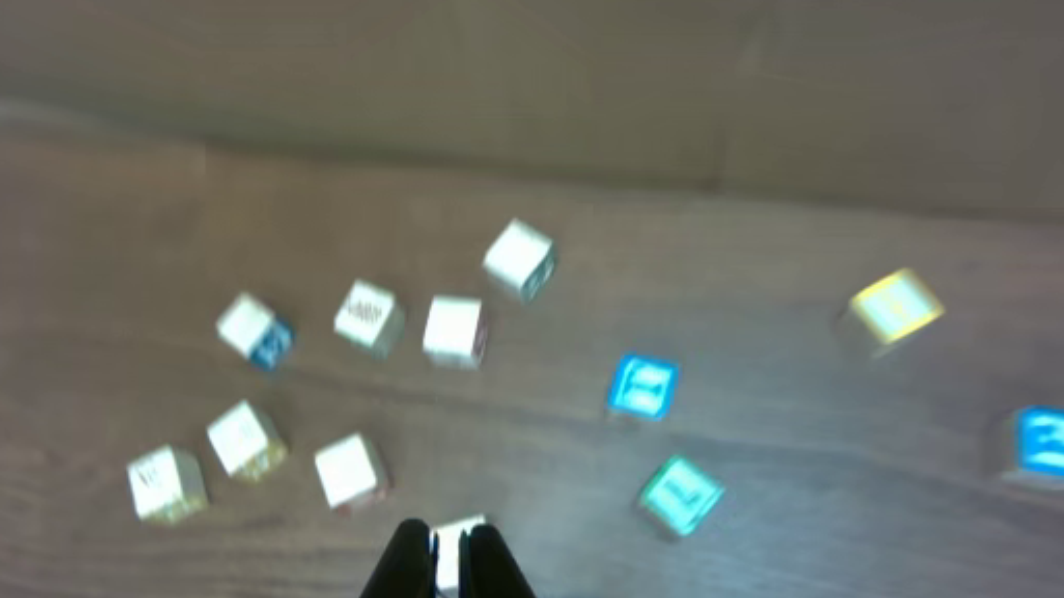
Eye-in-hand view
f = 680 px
true distance the blue-lettered cube at [256, 333] to the blue cube at [648, 376] (mm) = 237
front-most of the blue-lettered cube at [256, 333], the green-bordered cube at [681, 493] = green-bordered cube
the blue cube at [648, 376] real width (mm) = 31
the blue cube at [648, 376] depth (from camera) (mm) = 357
